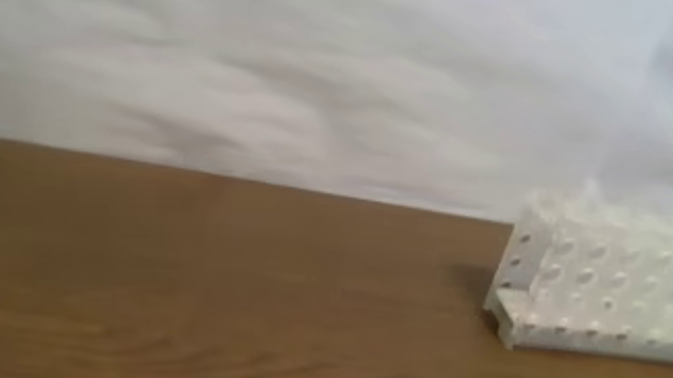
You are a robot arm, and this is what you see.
Q1. What's the 3D distance the spot at pixel column 431, row 325 to the white wall @ column 190, row 11? Answer in a sentence.
A1. The estimated distance from the white wall @ column 190, row 11 to the spot at pixel column 431, row 325 is 32.3 centimetres.

Q2. Not the pixel distance, the real one: how far is the spot at pixel column 88, row 283 from the spot at pixel column 308, row 163? Answer in a sentence.
A2. A string stretched from the spot at pixel column 88, row 283 to the spot at pixel column 308, row 163 would measure 26.7 centimetres.

Q3. Compute the depth of the spot at pixel column 179, row 127 in camera coordinates. Answer in a sentence.
A3. The camera sees the spot at pixel column 179, row 127 at a depth of 61.6 centimetres.

Q4. What's the depth of the white wall @ column 190, row 11 in this frame? Answer in a sentence.
A4. The white wall @ column 190, row 11 has a depth from the camera of 57.3 centimetres.

Q5. Based on this photo, what's the distance between the spot at pixel column 636, row 198 and the spot at pixel column 179, row 127? Answer in a sentence.
A5. The Euclidean distance from the spot at pixel column 636, row 198 to the spot at pixel column 179, row 127 measures 42.5 centimetres.

